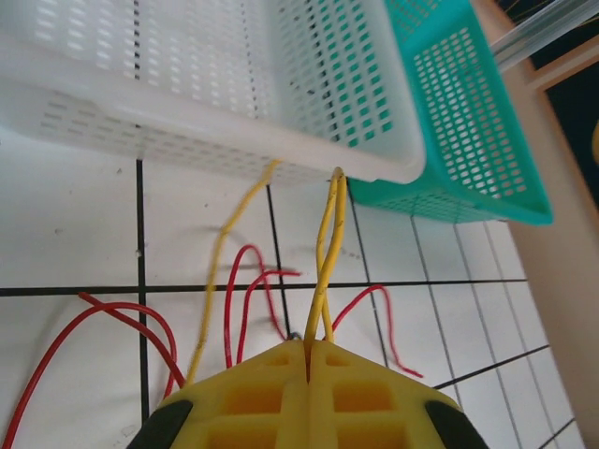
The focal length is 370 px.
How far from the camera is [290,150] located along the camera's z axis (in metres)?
0.169

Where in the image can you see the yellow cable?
[333, 245]

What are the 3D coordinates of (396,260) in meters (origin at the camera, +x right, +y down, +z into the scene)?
(0.099, 0.034, 0.373)

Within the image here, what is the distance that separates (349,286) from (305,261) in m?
0.050

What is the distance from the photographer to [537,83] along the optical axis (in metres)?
0.667

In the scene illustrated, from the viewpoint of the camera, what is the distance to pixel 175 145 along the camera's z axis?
0.643 feet

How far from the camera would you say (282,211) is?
0.969 feet

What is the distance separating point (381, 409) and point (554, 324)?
688mm

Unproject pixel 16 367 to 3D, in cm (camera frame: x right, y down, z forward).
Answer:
(-12.4, 6.2, 16.2)

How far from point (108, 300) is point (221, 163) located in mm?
101

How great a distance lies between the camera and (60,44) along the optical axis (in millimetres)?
219

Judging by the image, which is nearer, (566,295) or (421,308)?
(421,308)

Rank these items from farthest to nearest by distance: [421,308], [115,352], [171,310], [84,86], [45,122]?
[421,308], [171,310], [115,352], [45,122], [84,86]

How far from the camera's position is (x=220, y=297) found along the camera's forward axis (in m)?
0.236

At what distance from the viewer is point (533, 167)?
43.4cm

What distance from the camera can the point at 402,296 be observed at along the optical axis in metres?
0.361

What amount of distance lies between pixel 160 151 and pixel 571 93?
28.09 inches

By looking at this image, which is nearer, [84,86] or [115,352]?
[84,86]
